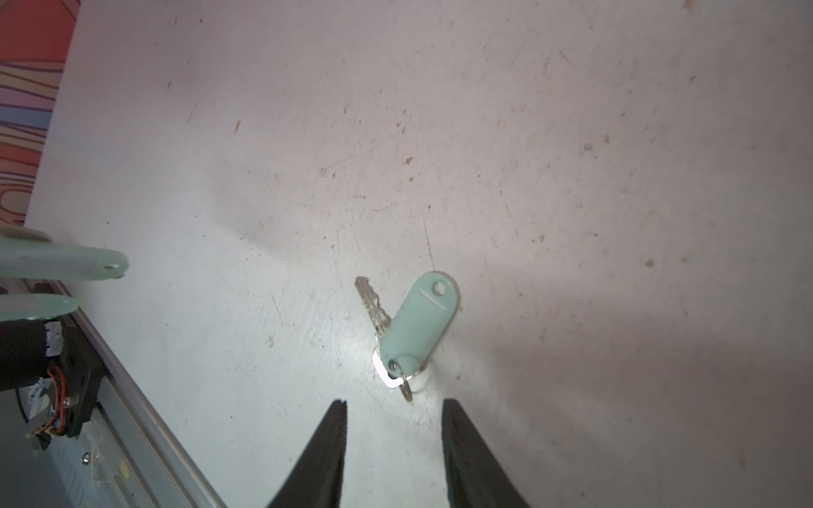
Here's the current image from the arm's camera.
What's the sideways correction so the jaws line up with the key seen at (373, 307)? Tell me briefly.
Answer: 0.7 centimeters to the left or so.
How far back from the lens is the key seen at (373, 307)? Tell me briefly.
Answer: Roughly 14.4 centimeters.
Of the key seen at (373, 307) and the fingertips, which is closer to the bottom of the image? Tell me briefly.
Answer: The fingertips are nearer the bottom of the image than the key seen at (373, 307).
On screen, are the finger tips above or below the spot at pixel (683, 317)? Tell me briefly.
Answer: The finger tips appear below the spot at pixel (683, 317) in the picture.
